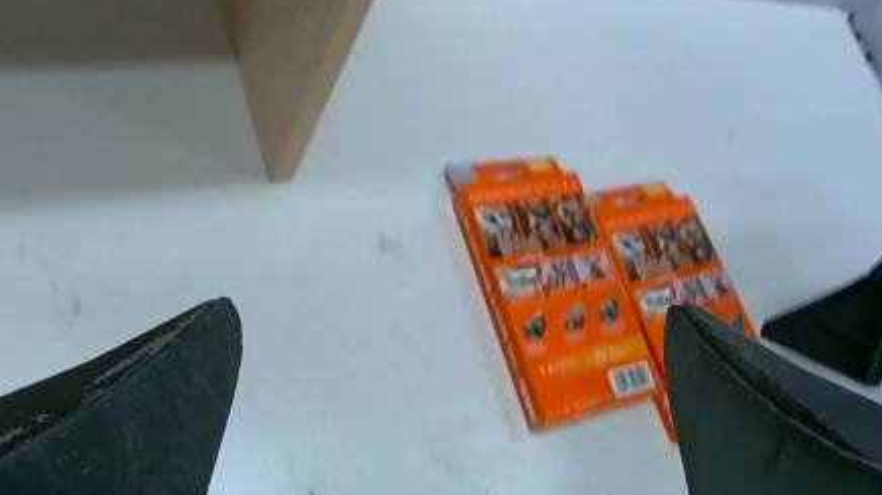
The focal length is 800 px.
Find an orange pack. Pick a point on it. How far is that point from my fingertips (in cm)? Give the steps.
Where the fingertips would meet: pixel (454, 316), depth ≈ 14.9 cm
Orange pack: pixel (569, 328), depth ≈ 54.0 cm
Forward = object depth − fingertip depth = 54.0 − 14.9 = 39.1 cm
Right of the fingertips ≈ 6.5 cm
Down from the fingertips ≈ 5.3 cm
Total distance = √(forward² + right² + down²) = √(39.1² + 6.5² + 5.3²) = 40.0 cm
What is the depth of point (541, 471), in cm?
51.3
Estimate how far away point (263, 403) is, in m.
0.461
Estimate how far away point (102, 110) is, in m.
0.498
